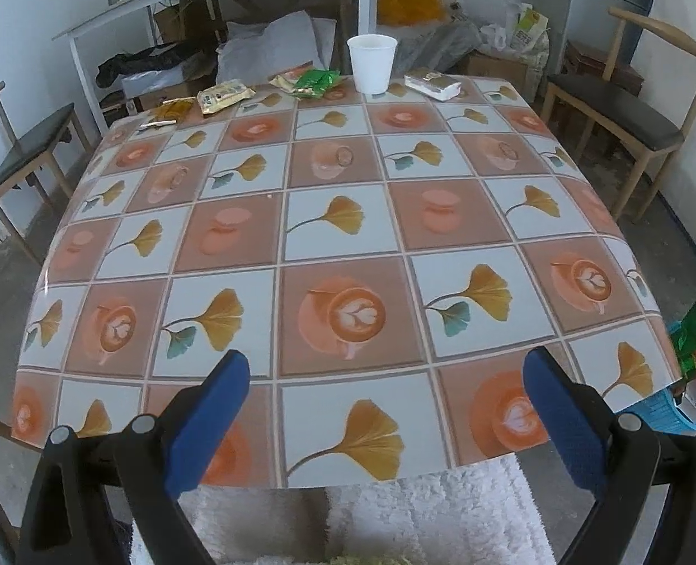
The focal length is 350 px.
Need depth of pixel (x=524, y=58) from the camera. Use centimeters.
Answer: 125.8 centimeters
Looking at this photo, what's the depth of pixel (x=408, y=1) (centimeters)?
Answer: 127.8 centimeters
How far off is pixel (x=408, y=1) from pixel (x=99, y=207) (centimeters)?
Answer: 169.8 centimeters
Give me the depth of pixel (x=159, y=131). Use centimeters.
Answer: 49.2 centimeters
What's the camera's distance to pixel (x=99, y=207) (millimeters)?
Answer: 384 millimeters
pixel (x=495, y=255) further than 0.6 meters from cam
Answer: no
